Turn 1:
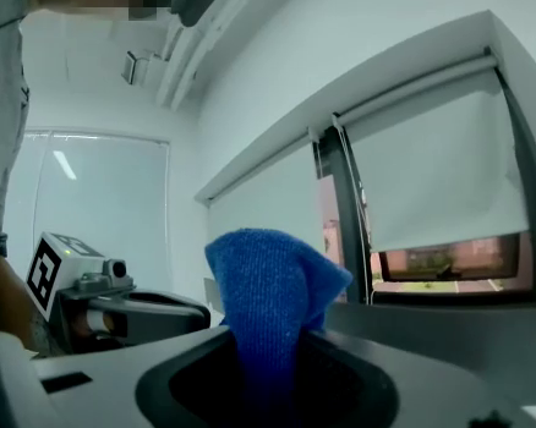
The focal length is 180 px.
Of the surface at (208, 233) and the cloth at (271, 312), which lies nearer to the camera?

cloth at (271, 312)

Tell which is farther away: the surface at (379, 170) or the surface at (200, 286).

surface at (200, 286)

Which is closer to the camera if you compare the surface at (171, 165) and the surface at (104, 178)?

surface at (104, 178)

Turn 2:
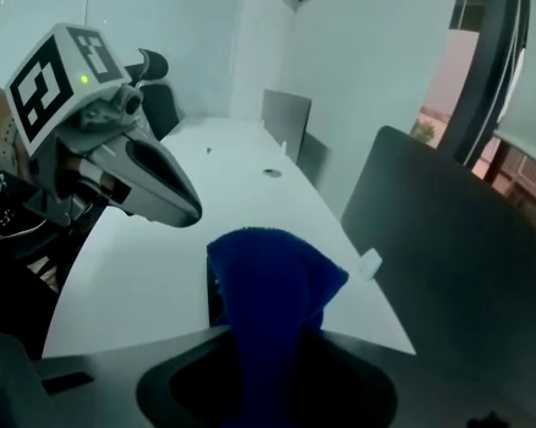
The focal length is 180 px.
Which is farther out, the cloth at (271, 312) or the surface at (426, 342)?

surface at (426, 342)

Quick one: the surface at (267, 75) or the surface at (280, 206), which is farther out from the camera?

surface at (267, 75)

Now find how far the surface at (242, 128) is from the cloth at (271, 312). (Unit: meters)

1.21

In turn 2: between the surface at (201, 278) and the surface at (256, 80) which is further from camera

surface at (256, 80)

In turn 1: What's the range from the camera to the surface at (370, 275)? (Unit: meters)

0.73

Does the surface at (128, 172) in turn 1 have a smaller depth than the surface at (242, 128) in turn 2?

No

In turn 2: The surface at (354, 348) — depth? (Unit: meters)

0.06

